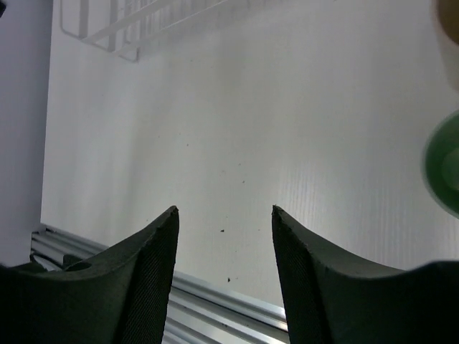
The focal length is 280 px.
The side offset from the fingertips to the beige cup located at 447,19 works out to 207 mm right.
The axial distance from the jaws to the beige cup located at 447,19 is 194 mm.
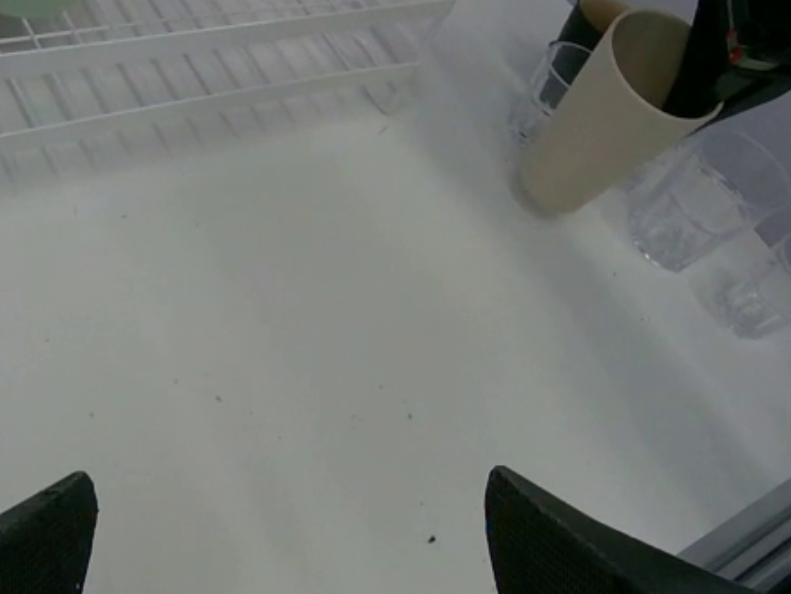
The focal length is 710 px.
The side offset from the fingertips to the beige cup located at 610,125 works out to 213 mm right.
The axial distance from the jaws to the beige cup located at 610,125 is 353 mm.
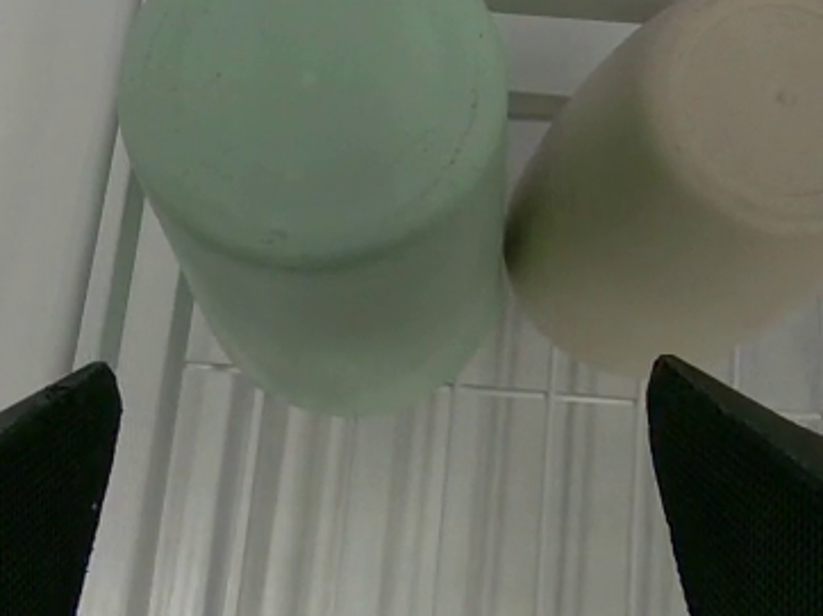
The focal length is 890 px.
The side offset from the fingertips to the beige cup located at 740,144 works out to 65 mm right.
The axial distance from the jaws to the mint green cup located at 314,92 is 26 mm.
